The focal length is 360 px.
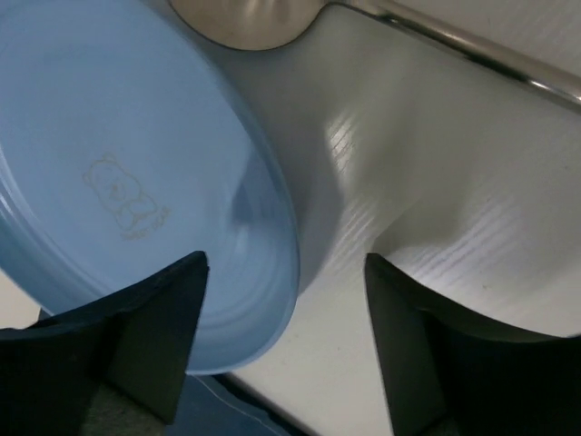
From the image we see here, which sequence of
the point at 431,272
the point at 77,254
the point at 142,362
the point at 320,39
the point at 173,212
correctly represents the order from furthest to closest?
the point at 77,254
the point at 173,212
the point at 431,272
the point at 320,39
the point at 142,362

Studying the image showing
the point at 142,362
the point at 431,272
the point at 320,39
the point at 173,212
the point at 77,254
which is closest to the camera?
the point at 142,362

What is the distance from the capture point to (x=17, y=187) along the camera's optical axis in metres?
0.20

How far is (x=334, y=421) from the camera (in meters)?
0.22

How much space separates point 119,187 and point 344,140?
11.8 cm

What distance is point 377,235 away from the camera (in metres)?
0.14

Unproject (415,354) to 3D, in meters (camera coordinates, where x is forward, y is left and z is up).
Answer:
(0.088, -0.029, -0.034)

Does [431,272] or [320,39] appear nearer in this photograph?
[320,39]

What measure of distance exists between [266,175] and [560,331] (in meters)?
0.13

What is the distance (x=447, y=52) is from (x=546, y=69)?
0.089ft

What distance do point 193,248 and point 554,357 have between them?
0.16 metres

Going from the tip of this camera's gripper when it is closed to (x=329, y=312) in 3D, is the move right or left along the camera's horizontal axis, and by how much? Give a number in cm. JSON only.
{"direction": "right", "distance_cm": 2.1}

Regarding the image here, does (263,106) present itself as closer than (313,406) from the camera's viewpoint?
Yes

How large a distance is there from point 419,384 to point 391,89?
0.09m

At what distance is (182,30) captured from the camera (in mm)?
128

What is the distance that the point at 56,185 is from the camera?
192 millimetres

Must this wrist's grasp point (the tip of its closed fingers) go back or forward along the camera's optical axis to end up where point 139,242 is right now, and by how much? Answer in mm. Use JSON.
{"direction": "forward", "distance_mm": 45}

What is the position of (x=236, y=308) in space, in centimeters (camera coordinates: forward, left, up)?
(19.2, 3.4, -5.0)

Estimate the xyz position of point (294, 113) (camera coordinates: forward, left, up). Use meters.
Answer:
(0.129, 0.001, 0.037)

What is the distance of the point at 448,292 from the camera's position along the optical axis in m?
0.15

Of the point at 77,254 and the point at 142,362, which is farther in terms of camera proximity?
the point at 77,254

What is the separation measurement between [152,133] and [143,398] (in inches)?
4.20

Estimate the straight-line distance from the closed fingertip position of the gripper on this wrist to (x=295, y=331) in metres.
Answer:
0.06

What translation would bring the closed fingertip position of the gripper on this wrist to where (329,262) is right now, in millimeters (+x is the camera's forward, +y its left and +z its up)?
(10, -19, -2)

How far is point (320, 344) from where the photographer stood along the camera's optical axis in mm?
190

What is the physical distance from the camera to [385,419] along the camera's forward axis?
0.20 m

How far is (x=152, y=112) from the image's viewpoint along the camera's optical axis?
0.15 metres
